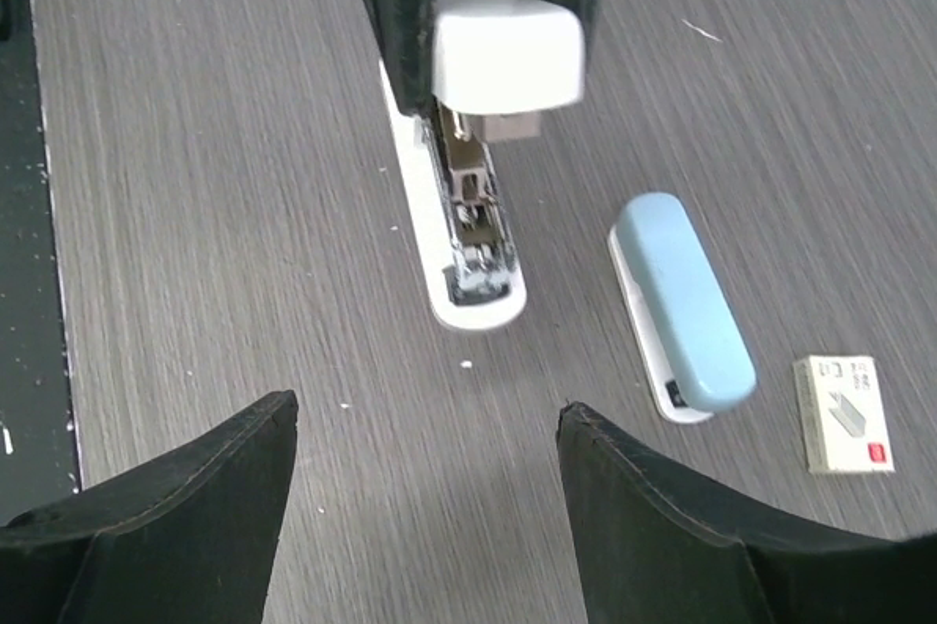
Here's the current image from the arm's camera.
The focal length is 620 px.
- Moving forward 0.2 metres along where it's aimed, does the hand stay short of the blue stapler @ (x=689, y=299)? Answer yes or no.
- No.
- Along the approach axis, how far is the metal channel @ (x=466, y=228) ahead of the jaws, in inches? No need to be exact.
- 2 inches.
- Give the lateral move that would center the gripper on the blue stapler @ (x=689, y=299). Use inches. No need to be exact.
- Right by 4 inches.
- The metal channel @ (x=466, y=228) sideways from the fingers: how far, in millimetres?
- Right by 11 millimetres.
